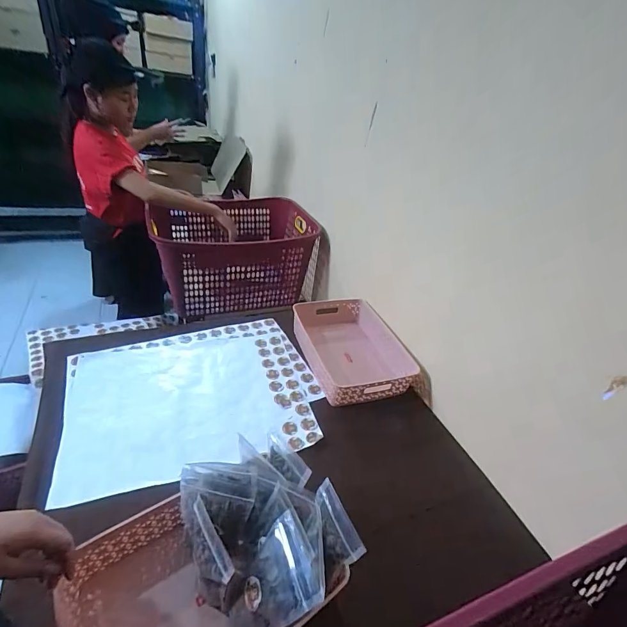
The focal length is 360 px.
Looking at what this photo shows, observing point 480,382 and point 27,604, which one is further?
point 480,382

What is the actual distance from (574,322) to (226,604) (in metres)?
0.77

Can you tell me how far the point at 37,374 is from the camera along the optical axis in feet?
3.69

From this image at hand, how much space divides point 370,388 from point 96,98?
1297mm

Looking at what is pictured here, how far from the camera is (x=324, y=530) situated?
0.48 meters

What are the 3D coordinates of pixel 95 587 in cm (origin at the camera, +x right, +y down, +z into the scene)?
(-30.1, 37.8, 49.9)

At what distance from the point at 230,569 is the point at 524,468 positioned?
66.8 cm

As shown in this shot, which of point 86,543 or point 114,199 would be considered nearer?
point 86,543

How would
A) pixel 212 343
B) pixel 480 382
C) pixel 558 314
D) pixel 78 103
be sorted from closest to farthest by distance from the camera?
1. pixel 558 314
2. pixel 480 382
3. pixel 212 343
4. pixel 78 103

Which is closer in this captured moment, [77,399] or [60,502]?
[60,502]

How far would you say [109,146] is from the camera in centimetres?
120.8

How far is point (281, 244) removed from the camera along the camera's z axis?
3.928 ft

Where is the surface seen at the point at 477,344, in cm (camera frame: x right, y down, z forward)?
(35.4, 6.7, 77.9)

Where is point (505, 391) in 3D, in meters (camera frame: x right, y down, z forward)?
(0.420, 0.170, 0.790)

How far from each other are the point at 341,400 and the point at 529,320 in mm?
421

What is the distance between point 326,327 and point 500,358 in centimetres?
46.4

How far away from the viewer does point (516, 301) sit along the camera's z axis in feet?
2.34

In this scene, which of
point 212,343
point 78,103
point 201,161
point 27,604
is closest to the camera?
point 27,604

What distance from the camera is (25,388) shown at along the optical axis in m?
1.36

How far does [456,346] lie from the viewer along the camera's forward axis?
0.80 meters

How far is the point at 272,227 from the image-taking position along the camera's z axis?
1540mm

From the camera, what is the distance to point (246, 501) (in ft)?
1.59

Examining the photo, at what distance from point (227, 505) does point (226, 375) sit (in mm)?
397
